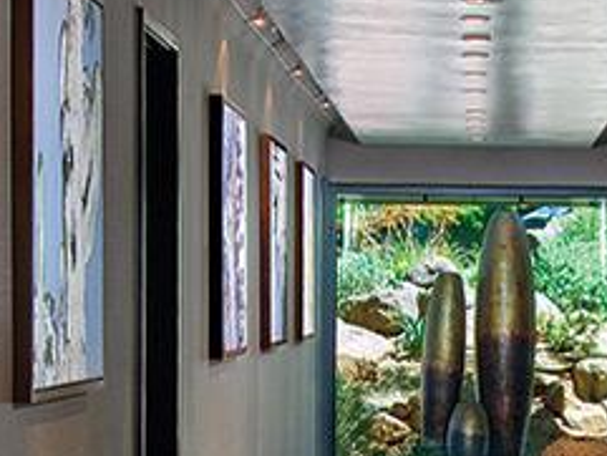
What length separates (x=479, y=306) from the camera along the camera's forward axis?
46.7ft

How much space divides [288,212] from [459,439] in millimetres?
4081

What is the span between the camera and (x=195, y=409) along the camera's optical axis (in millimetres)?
7455

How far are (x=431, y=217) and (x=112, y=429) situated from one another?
868 cm

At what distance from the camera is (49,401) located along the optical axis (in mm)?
4814

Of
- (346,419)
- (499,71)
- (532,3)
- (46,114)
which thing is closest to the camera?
(46,114)

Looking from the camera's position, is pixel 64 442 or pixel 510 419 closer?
pixel 64 442

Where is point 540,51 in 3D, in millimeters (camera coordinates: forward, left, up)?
(8813, -1096, 819)

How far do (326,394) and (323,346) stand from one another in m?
0.35

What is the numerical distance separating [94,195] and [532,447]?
929cm

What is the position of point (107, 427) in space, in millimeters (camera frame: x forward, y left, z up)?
(5668, 573, -585)

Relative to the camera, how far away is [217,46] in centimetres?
798

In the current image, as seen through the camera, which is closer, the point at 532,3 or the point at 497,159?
the point at 532,3

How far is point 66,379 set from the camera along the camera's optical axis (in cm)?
496

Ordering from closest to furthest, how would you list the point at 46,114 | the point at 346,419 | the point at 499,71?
the point at 46,114 < the point at 499,71 < the point at 346,419

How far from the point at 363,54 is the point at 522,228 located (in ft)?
17.3

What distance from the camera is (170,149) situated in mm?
6934

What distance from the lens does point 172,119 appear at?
6.92 m

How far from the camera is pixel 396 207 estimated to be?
14218 mm

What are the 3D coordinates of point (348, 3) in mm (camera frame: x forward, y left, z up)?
(7697, -184, 898)

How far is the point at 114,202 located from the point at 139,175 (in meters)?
0.40

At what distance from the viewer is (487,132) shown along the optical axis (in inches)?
510
